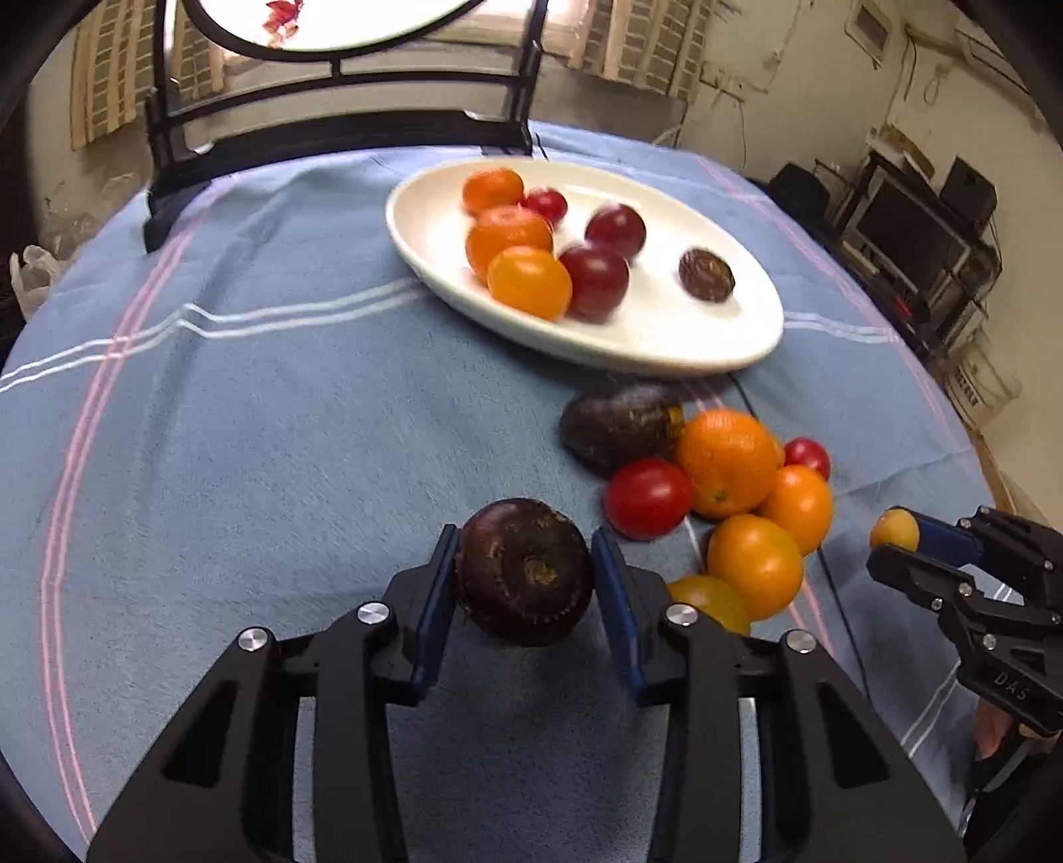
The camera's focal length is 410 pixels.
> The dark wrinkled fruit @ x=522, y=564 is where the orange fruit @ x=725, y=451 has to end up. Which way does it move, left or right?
Left
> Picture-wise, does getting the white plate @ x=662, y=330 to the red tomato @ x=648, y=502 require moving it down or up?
Down
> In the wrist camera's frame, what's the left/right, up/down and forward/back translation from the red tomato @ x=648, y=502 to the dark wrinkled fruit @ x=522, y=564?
0.041 m left, 0.011 m down and 0.030 m back
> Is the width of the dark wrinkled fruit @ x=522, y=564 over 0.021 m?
Yes
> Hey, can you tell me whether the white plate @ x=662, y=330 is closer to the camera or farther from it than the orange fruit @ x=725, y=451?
Farther
